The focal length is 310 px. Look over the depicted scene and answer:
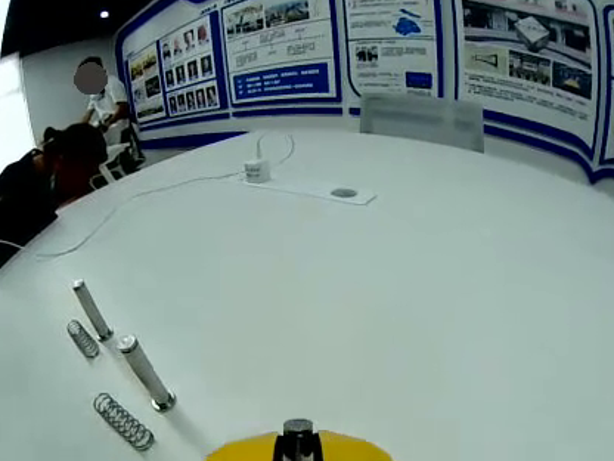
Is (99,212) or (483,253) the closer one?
(483,253)

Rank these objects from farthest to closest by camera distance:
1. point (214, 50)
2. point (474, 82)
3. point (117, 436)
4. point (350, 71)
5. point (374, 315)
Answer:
1. point (214, 50)
2. point (350, 71)
3. point (474, 82)
4. point (374, 315)
5. point (117, 436)

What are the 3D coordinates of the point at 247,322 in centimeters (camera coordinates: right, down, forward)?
(-4.7, 7.1, 23.0)

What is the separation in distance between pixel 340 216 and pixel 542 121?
185.1 centimetres

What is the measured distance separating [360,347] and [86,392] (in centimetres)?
20.9

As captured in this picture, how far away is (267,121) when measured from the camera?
106.35 inches

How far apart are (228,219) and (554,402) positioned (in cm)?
41.1

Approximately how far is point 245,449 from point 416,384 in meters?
0.13

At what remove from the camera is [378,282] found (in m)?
0.27

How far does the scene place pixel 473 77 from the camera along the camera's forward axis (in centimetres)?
158.7

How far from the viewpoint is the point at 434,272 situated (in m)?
0.28

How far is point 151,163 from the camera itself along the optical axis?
4225 millimetres

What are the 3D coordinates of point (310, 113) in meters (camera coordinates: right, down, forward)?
(0.033, -0.961, 2.414)

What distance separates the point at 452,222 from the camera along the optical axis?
37.7cm

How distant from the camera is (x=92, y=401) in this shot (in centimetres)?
15.8

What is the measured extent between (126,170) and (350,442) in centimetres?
279.4

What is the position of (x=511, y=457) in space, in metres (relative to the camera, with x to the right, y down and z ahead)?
(0.118, 0.119, 0.111)

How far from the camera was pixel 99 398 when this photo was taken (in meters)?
0.15

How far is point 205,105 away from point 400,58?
207.9cm

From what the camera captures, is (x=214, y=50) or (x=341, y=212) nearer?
(x=341, y=212)

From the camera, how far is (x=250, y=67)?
2.52 m

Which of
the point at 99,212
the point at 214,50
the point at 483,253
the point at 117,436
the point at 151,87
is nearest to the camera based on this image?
the point at 117,436

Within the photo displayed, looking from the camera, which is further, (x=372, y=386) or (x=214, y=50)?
(x=214, y=50)
